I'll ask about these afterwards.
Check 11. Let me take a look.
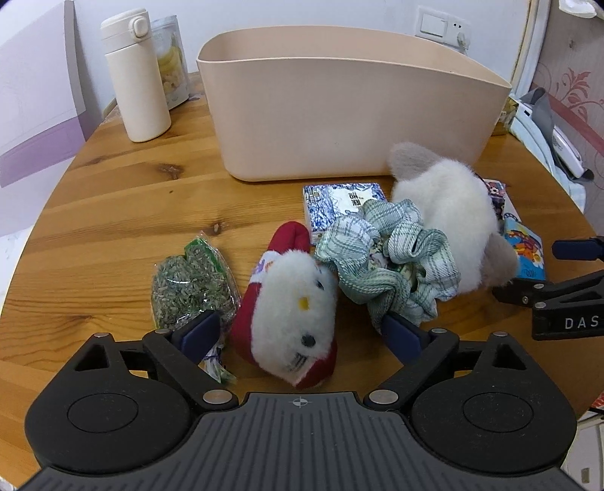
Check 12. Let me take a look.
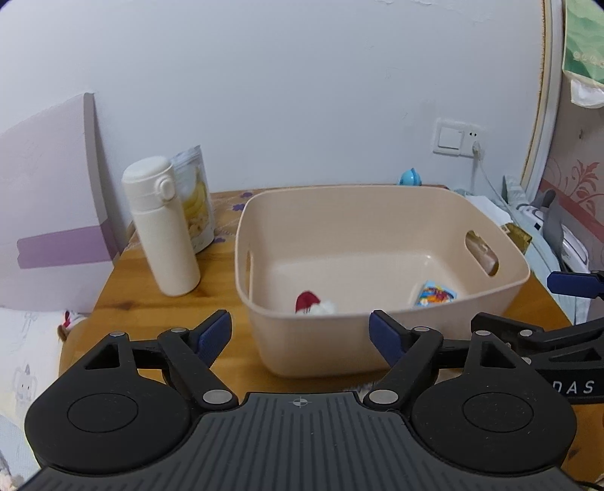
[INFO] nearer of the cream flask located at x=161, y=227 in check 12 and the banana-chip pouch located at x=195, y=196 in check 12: the cream flask
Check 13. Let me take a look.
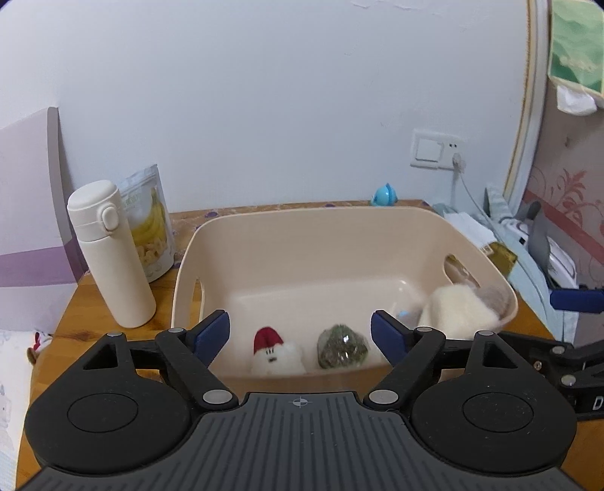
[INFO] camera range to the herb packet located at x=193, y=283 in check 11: 151 mm
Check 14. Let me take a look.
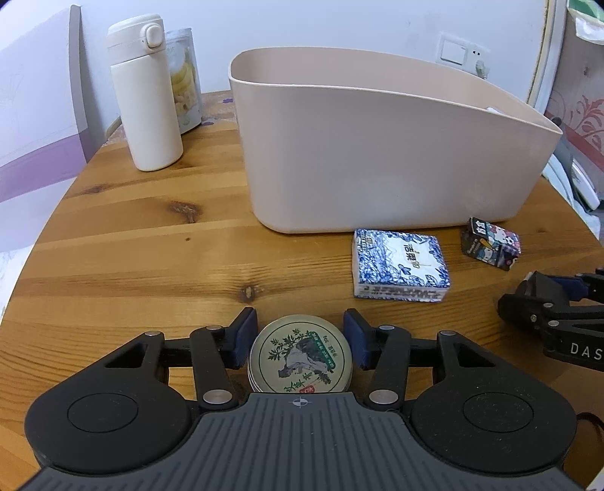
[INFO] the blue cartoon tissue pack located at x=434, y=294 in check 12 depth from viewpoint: 324 mm
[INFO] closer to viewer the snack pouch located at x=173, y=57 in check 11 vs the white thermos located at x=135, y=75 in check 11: the white thermos
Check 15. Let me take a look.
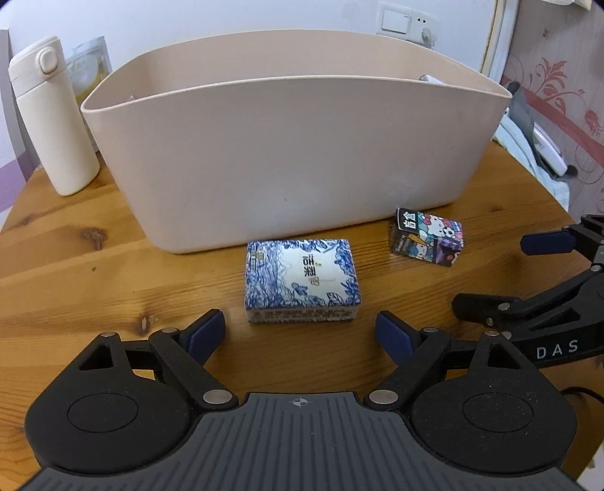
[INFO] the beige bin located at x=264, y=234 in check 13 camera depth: 327 mm
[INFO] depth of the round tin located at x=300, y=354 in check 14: 122 mm
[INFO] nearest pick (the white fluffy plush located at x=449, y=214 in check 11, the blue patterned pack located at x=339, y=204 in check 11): the white fluffy plush
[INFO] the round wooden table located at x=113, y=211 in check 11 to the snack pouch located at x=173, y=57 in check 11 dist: 282 mm
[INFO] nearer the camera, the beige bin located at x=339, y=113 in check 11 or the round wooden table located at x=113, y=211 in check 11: the beige bin
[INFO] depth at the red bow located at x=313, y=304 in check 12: 324 mm
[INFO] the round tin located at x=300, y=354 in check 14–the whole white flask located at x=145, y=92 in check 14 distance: 276 mm
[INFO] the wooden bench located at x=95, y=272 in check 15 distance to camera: 177 mm
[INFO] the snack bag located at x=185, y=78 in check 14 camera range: 320 mm
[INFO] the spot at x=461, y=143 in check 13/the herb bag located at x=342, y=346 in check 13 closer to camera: the herb bag located at x=342, y=346 in check 13
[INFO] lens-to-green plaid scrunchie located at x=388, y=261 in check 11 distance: 156 mm
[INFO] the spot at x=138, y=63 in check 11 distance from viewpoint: 232 mm
